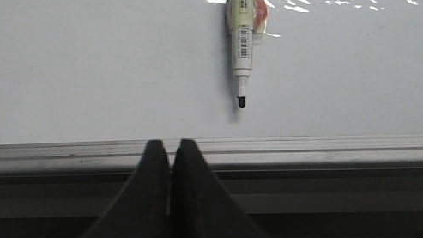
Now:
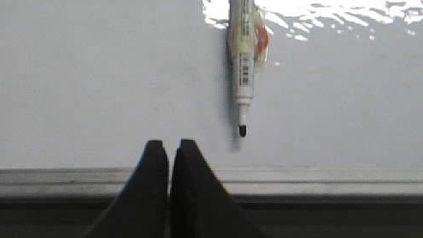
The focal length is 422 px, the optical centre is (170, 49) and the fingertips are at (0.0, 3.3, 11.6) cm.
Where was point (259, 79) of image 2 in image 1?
[258, 51]
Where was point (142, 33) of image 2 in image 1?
[138, 8]
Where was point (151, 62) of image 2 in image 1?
[148, 37]
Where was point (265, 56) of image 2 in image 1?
[264, 28]
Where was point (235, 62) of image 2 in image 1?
[233, 35]
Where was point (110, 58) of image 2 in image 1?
[106, 34]
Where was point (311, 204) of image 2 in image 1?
[311, 171]
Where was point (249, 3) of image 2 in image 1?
out of view
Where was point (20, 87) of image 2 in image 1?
[15, 64]
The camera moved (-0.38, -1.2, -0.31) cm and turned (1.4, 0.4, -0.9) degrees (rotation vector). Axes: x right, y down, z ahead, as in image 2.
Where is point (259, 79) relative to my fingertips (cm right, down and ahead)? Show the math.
In image 1: (258, 51)
Lens distortion: small
Without the rotation = (258, 51) rotated by (-1.4, -0.4, 0.9) degrees = (255, 63)
Disparity in y = 63 - 79 = -16 px
Pixels from centre = 63 - 49 = 14 px
Depth = (focal length * move down - pixels from centre * move ahead) / disparity = (422 * (-1.2) - 14 * (-0.31)) / (-16) = (-506.4 - (-4.34)) / (-16) = -502.06 / (-16) = 31.4 cm
Right of the camera = (x - centre x) * depth / focal length = (259 - 170) * 31.4 / 422 = 6.6 cm
Down from the camera = (y - centre y) * depth / focal length = (79 - 49) * 31.4 / 422 = 2.2 cm
From the fingertips = (right, down, depth) - fingertips = (6.6, 2.2, 31.4) - (0.0, 3.3, 11.6) = (6.6, -1.1, 19.8) cm
Between the fingers? no
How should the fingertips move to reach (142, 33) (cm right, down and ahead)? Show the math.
In image 1: (138, 8)
Lens distortion: small
Without the rotation = (138, 8) rotated by (-1.4, -0.4, 0.9) degrees = (136, 18)
Disparity in y = 18 - 33 = -15 px
Pixels from centre = 18 - 49 = -31 px
Depth = (focal length * move down - pixels from centre * move ahead) / disparity = (422 * (-1.2) - (-31) * (-0.31)) / (-15) = (-506.4 - 9.61) / (-15) = -516.01 / (-15) = 34.4 cm
Right of the camera = (x - centre x) * depth / focal length = (142 - 170) * 34.4 / 422 = -2.3 cm
Down from the camera = (y - centre y) * depth / focal length = (33 - 49) * 34.4 / 422 = -1.3 cm
From the fingertips = (right, down, depth) - fingertips = (-2.3, -1.3, 34.4) - (0.0, 3.3, 11.6) = (-2.3, -4.6, 22.8) cm
Between the fingers? no
